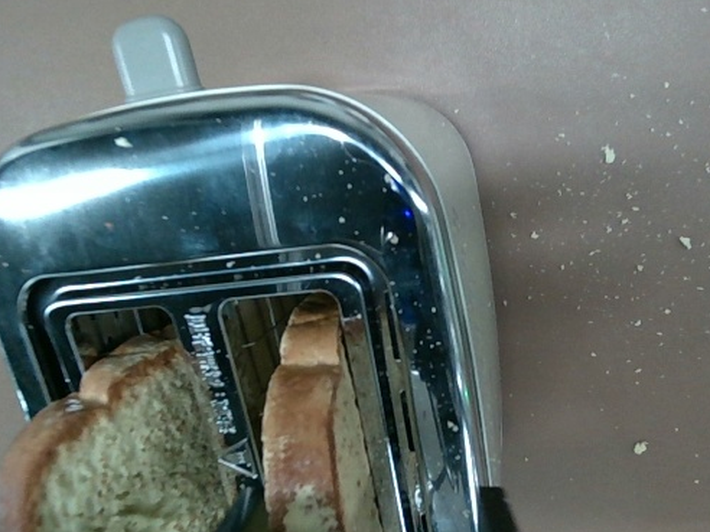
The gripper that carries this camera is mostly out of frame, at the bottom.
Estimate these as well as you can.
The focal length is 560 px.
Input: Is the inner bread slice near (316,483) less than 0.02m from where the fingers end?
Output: no
